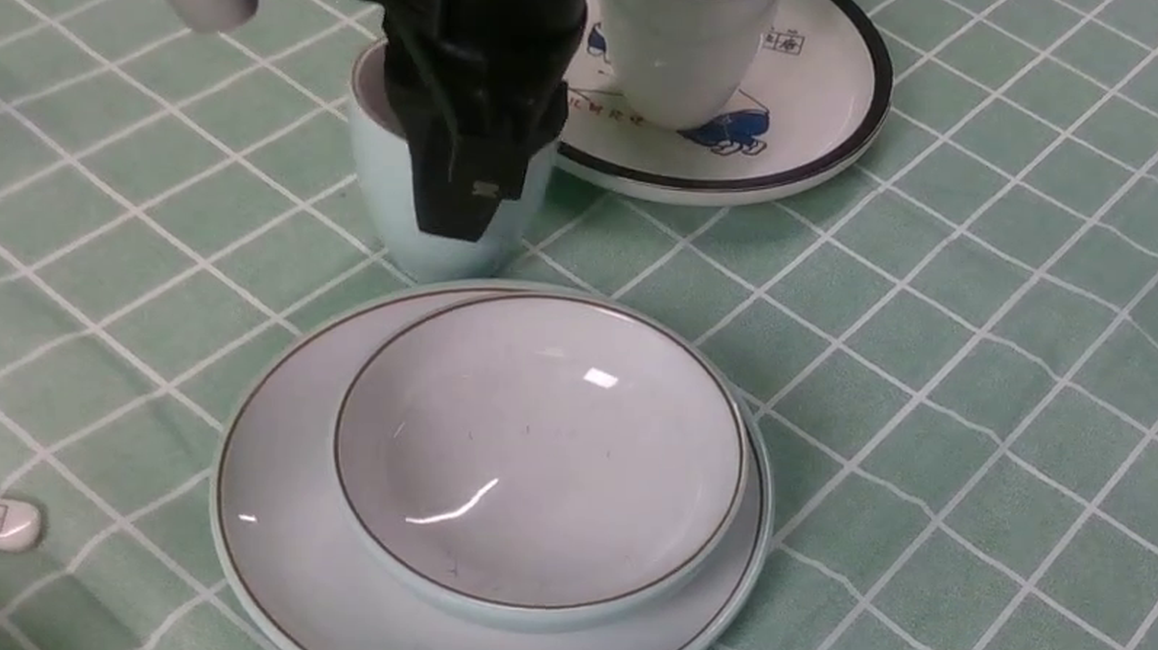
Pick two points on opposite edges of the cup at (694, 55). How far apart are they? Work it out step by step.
Real size ≈ 6.2 cm
Edge pixels: (607, 55), (754, 55)
Size in the image = 754 - 607 = 147 px
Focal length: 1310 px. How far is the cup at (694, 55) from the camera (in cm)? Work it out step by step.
Distance from the camera = focal length · real size / size in the image = 1310 · 6.2 / 147 = 55.3 cm
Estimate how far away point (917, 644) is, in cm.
44.2
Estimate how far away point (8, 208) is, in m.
0.50
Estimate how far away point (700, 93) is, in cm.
55.2
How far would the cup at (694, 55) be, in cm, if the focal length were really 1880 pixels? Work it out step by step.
Distance from the camera = focal length · real size / size in the image = 1880 · 6.2 / 147 = 79.3 cm
